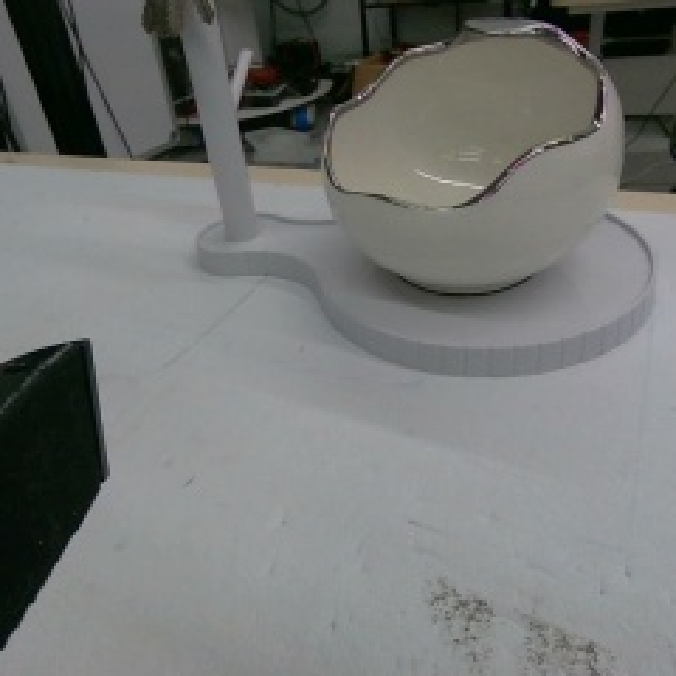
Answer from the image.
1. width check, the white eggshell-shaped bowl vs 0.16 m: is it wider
nope
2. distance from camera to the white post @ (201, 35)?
The camera is 0.301 m from the white post @ (201, 35).
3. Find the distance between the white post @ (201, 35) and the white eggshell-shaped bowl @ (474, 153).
Estimated: 0.149 m.
